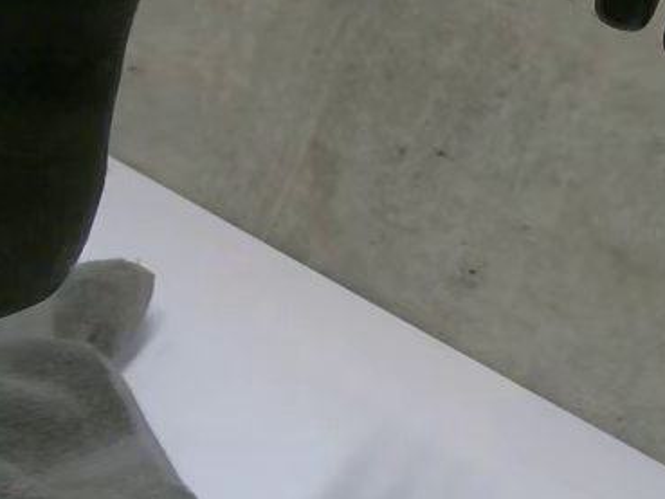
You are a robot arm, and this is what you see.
From where the picture was taken, point (125, 233) is about 26.3 inches away.
Looking through the camera, point (572, 202) is about 24.8 inches away.
Judging by eye, point (368, 31) is 26.4 inches from the camera.
Judging by eye, point (624, 287) is 24.7 inches from the camera.
Looking through the camera, point (121, 244) is about 25.6 inches away.
From the viewpoint of this photo, point (229, 296) is 25.0 inches away.
The camera's distance to point (199, 328) comes out to 22.7 inches.
